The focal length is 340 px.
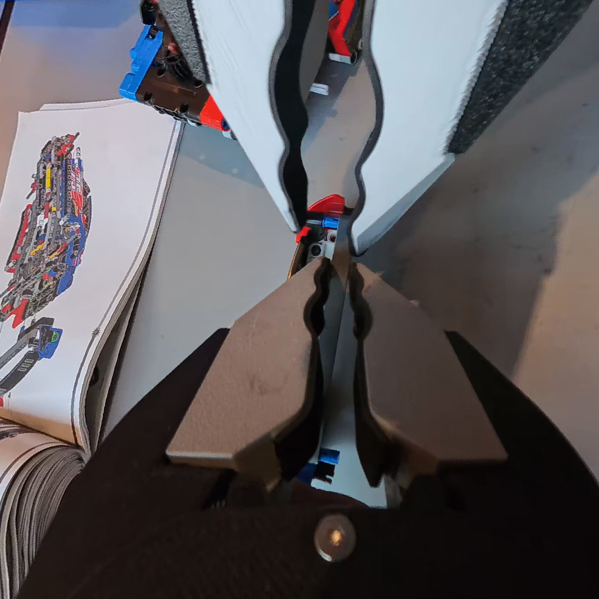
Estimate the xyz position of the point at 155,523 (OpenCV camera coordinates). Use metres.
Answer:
(-0.022, 0.035, 0.058)

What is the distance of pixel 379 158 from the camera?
0.093 metres

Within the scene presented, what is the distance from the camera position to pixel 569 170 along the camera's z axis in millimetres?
143

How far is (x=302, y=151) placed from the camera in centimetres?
21.1

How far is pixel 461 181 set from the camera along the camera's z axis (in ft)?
0.538

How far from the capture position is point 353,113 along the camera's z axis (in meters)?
0.200

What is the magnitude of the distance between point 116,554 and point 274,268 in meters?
0.160

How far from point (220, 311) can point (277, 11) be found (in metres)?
0.161

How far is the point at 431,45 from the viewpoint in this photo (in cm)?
6.7

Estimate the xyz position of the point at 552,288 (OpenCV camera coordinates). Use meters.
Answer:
(0.111, -0.005, 0.138)

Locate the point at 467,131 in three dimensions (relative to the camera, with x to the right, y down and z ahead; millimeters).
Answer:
(41, -40, 78)

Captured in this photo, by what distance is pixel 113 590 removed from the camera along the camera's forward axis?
0.159 ft

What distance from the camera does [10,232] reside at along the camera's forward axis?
1.060 feet

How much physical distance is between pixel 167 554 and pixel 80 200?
309 millimetres

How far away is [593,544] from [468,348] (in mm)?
45

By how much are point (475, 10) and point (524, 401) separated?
0.078 m

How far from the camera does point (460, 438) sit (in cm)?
6.4

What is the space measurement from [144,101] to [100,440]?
208 mm
